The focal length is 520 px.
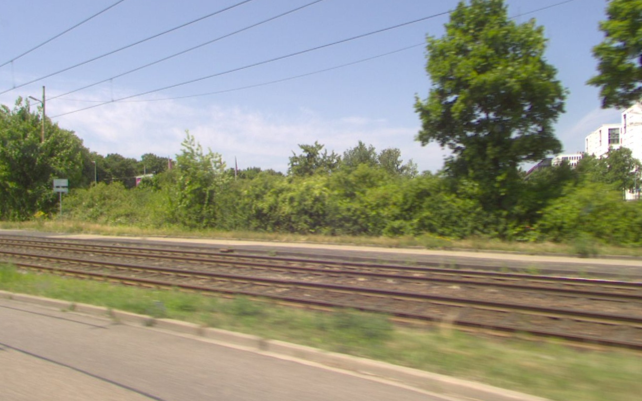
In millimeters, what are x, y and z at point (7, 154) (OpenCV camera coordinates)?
(-25557, -3619, 41425)

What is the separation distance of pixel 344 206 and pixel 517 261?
9525 millimetres

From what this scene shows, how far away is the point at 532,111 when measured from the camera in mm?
18549

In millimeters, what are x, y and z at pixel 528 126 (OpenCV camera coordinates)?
(7407, -2546, 18823)

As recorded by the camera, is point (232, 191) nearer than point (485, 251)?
No

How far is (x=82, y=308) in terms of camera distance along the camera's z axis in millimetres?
7881

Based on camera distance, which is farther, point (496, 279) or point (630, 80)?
point (630, 80)

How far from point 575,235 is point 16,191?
42.8m

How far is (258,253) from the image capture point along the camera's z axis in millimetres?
17521

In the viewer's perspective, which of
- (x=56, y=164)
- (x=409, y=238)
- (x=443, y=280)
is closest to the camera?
(x=443, y=280)

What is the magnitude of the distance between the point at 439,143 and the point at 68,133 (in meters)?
35.6

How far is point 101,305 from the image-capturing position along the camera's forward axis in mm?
7849

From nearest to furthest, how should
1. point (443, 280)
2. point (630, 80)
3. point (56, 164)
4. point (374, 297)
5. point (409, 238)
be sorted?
point (374, 297) → point (443, 280) → point (630, 80) → point (409, 238) → point (56, 164)

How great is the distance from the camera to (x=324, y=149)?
49.7 metres

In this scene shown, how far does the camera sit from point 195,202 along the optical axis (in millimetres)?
29532

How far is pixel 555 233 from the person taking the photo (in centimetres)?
1848

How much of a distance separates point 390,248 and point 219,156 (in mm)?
13810

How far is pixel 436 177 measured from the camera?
21.5 m

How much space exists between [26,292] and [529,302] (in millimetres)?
8854

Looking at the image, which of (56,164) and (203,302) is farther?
(56,164)

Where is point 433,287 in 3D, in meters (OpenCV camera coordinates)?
(2.29, 1.72, 10.64)

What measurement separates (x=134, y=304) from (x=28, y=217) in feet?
140

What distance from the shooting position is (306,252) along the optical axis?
723 inches
